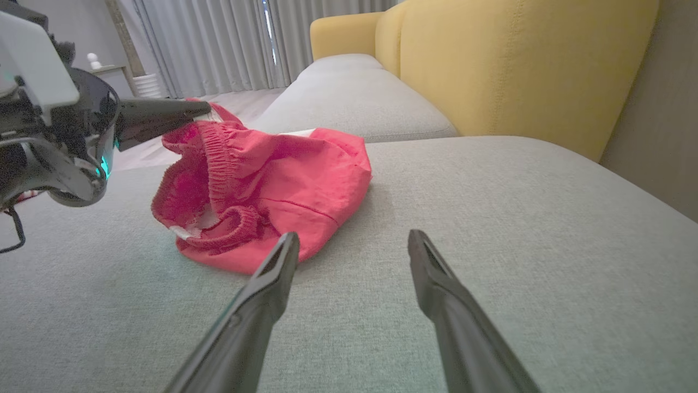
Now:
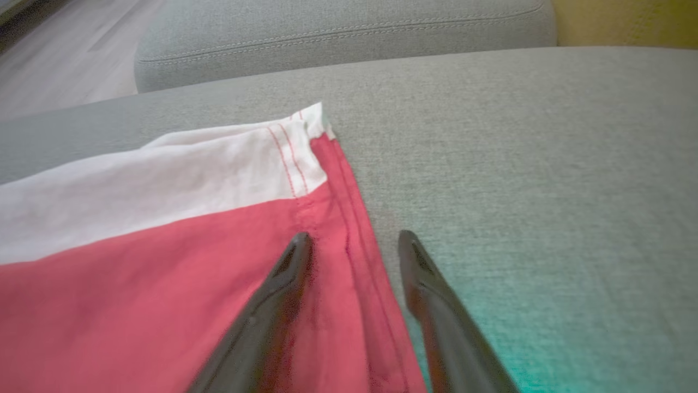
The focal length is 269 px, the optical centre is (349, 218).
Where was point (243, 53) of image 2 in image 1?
hidden
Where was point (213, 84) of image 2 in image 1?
hidden
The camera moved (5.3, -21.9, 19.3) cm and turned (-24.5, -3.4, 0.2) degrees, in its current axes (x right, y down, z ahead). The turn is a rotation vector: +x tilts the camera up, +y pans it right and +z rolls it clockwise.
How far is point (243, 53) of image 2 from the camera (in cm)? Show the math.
In image 1: hidden, so can't triangulate
Depth by eye ≈ 30.6 cm
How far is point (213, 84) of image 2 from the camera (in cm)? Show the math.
In image 1: hidden, so can't triangulate
Depth by eye ≈ 19.6 cm
